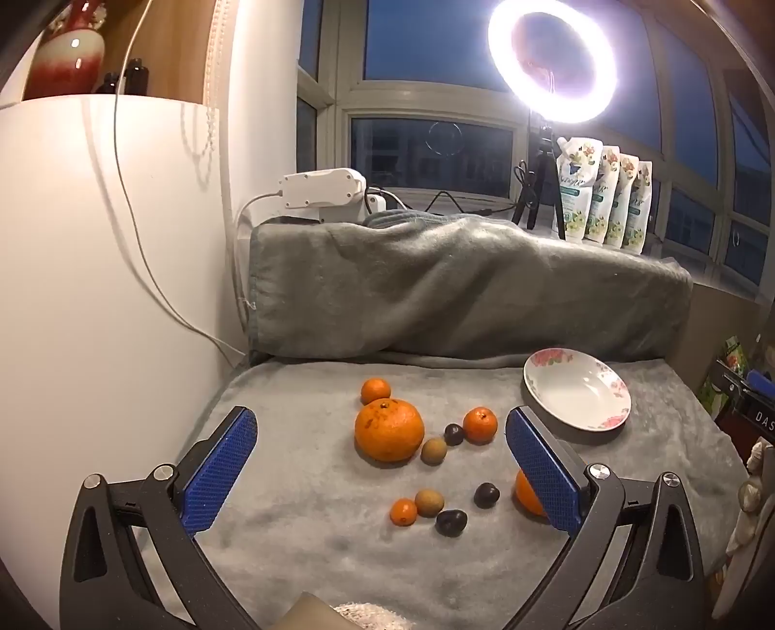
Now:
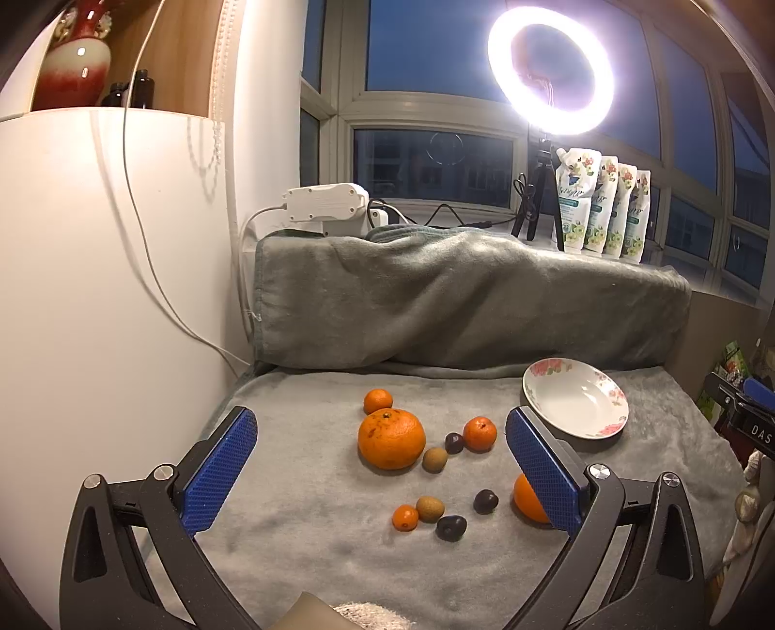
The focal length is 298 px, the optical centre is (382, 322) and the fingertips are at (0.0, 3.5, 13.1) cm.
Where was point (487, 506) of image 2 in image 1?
[488, 499]
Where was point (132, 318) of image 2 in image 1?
[125, 309]
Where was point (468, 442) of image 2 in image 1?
[468, 433]
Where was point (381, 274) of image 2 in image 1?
[379, 260]
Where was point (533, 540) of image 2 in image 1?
[535, 534]
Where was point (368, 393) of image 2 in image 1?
[365, 382]
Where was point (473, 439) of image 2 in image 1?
[473, 430]
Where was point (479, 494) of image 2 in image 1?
[479, 487]
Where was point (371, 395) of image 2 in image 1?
[368, 385]
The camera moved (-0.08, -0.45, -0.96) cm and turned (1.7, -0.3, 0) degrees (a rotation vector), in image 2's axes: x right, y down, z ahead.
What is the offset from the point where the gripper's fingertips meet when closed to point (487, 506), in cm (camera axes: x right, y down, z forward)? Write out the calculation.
Same point in image 1: (488, 499)
Lens distortion: too large to triangulate
Depth ≈ 23.5 cm
Right of the camera ≈ 10.2 cm
Down from the camera ≈ 17.8 cm
From the fingertips = (right, down, depth) - fingertips = (10.2, 17.8, 23.5) - (0.0, 3.5, 13.1) = (10.2, 14.3, 10.4) cm
Is that point where the fingertips would close? no
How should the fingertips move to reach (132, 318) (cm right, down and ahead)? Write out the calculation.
Same point in image 1: (125, 309)
Lens distortion: too large to triangulate
Depth ≈ 21.0 cm
Right of the camera ≈ -23.7 cm
Down from the camera ≈ -0.4 cm
From the fingertips = (right, down, depth) - fingertips = (-23.7, -0.4, 21.0) - (0.0, 3.5, 13.1) = (-23.7, -3.9, 7.9) cm
Is that point where the fingertips would close? no
